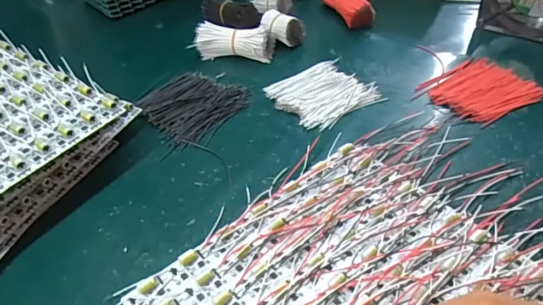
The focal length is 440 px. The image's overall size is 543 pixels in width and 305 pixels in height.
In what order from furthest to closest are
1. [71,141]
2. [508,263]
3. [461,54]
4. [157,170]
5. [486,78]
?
[461,54] → [486,78] → [157,170] → [71,141] → [508,263]

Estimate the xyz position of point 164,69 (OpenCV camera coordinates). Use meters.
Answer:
(-0.127, -0.098, 0.517)

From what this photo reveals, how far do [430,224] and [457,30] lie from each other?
0.32m

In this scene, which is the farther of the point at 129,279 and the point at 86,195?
the point at 86,195

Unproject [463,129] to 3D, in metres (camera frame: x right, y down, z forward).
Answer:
(0.186, -0.022, 0.423)

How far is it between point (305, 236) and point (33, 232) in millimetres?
225

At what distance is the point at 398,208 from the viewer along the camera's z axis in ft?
1.16

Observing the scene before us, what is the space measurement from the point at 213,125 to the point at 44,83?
0.530 feet

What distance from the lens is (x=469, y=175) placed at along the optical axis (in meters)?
0.38

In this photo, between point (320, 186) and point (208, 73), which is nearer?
point (320, 186)

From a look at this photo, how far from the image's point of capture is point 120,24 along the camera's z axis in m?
0.60

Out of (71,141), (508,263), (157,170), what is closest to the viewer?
(508,263)

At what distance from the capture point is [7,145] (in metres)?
0.35

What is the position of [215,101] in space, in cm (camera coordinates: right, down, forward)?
(-5.9, -5.5, 46.6)

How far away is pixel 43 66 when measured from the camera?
1.389 feet

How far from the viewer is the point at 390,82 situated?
488mm

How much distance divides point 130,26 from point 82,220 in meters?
0.33

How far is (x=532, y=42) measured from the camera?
52.5cm

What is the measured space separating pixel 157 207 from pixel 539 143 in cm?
35.2

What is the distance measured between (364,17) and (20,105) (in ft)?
1.32

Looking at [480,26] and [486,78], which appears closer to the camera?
[486,78]

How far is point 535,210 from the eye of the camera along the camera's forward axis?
347 millimetres

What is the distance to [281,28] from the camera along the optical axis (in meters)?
0.54
